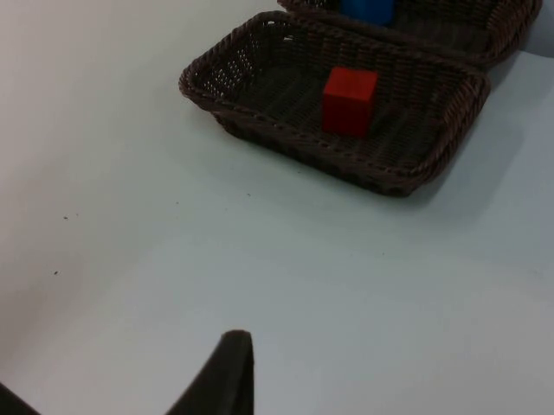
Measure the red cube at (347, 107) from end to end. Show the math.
Real size ≈ 6.7 cm
Edge pixels: (344, 134), (353, 70)
Apparent size = √((353 - 344)² + (134 - 70)²) = 65 px
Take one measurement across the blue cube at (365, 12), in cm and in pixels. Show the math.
Real size ≈ 6.6 cm
Edge pixels: (341, 12), (393, 12)
Apparent size = 393 - 341 = 52 px
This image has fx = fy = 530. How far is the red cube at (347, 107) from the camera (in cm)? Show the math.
Depth = focal length × real size / apparent size = 530 × 6.7 / 65 = 54.6 cm
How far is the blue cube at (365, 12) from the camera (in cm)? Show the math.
Depth = focal length × real size / apparent size = 530 × 6.6 / 52 = 67.3 cm
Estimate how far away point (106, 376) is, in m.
0.412
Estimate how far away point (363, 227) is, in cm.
50.0
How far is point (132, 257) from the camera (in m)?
0.487
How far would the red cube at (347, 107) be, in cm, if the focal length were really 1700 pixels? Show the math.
Depth = focal length × real size / apparent size = 1700 × 6.7 / 65 = 175.2 cm
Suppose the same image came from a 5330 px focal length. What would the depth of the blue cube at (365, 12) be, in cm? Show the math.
Depth = focal length × real size / apparent size = 5330 × 6.6 / 52 = 676.5 cm
